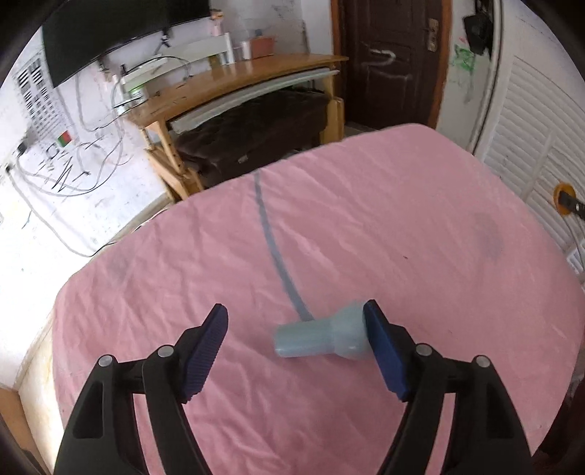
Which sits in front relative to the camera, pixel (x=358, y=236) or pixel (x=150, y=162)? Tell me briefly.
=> Going with pixel (x=358, y=236).
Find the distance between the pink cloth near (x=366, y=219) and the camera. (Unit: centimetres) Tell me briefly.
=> 17.6 cm or so.
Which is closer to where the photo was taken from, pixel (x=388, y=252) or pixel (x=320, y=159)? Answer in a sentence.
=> Pixel (x=388, y=252) is nearer the lens.
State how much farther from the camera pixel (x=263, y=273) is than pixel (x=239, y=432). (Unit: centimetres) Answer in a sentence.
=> I'd say 6.1 cm.
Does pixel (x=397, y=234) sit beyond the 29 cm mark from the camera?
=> no
